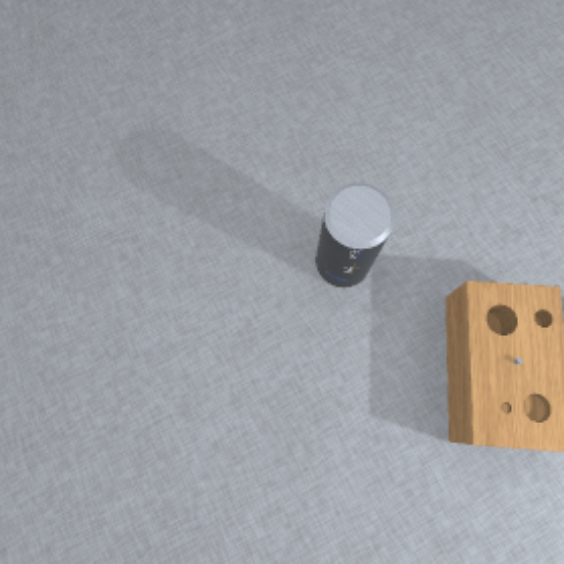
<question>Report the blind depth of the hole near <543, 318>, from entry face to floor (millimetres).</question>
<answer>approximately 23 millimeters</answer>
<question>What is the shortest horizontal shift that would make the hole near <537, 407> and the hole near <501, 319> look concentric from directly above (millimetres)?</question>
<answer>approximately 71 millimeters</answer>
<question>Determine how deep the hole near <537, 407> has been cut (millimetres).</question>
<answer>approximately 11 millimeters</answer>
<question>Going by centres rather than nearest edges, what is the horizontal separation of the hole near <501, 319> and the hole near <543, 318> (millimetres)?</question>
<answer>approximately 34 millimeters</answer>
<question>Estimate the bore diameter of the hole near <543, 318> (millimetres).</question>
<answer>approximately 15 millimeters</answer>
